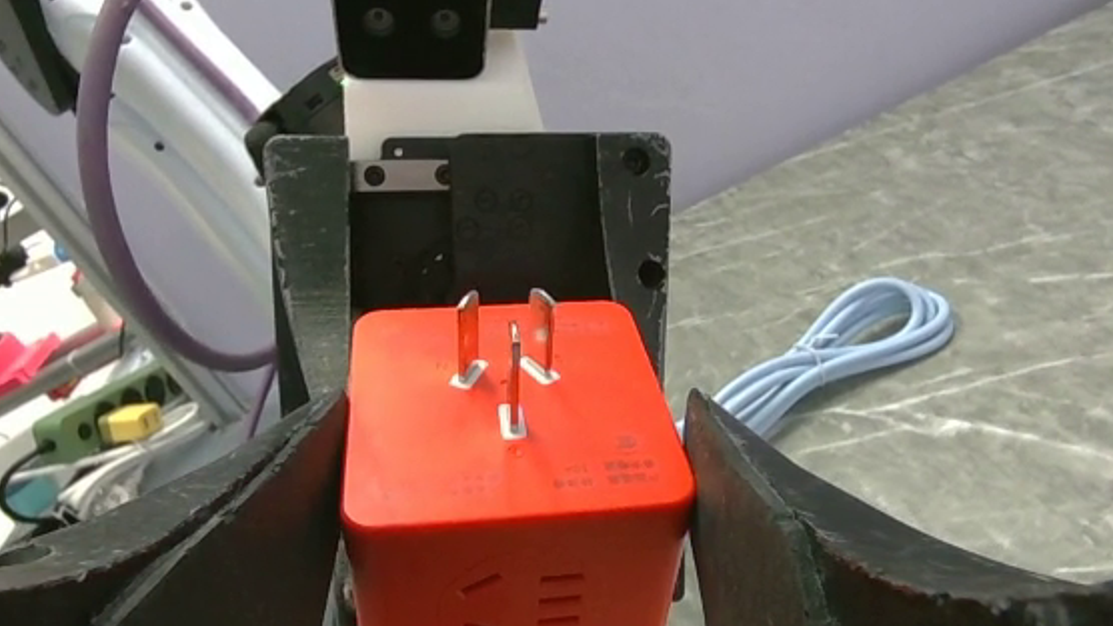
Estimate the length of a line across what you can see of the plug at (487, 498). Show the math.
Real span ≈ 5.7 cm
Endpoints: (342, 516), (690, 473)
Apparent span = √((690 − 342)² + (516 − 473)²) = 351 px
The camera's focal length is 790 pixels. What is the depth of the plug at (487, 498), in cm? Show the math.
Distance = focal length × real span / apparent span = 790 × 5.7 / 351 = 12.8 cm
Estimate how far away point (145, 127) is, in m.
0.42
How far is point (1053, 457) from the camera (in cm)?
38.2
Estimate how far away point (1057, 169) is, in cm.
56.1
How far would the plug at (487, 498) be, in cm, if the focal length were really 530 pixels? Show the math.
Distance = focal length × real span / apparent span = 530 × 5.7 / 351 = 8.6 cm
